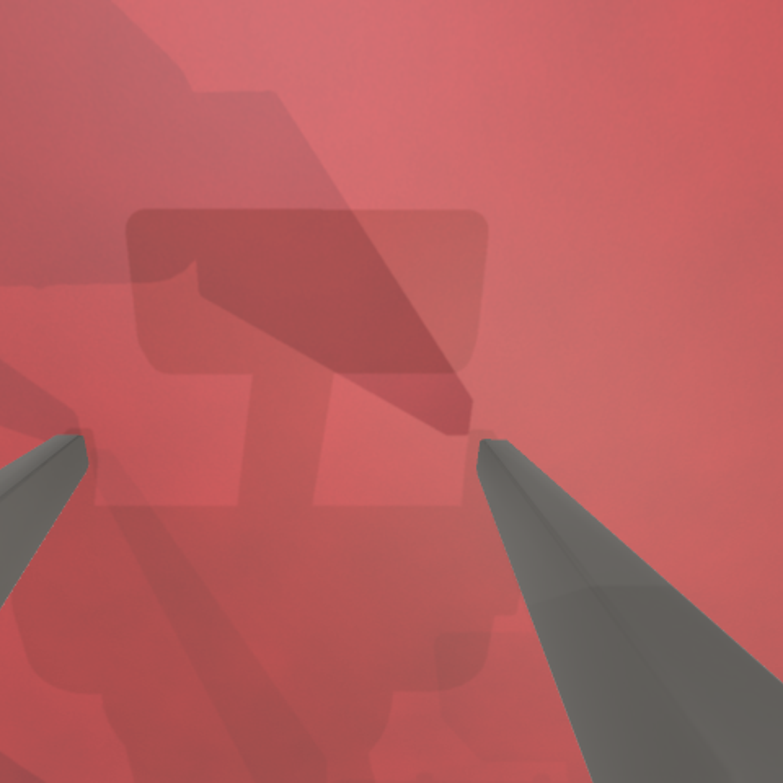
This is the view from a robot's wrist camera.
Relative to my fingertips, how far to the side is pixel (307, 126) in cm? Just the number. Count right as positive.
0.6
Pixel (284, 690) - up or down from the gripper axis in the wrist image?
down
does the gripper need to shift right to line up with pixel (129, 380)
nope
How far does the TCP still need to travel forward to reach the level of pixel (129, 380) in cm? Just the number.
0.6
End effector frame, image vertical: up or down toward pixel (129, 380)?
up
